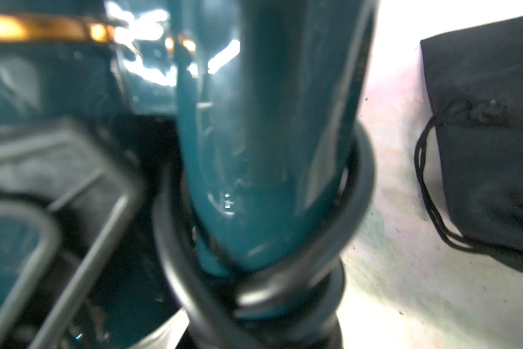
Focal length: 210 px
Q: Along the direction of approach, how far does the black pouch lie ahead of the tips in cm? Leave out the unit.
A: 6.0
Q: To point the jaws dead-on at the black pouch, how much should they move horizontally and vertically in the end effector's frame in cm?
A: right by 13.5; up by 5.2
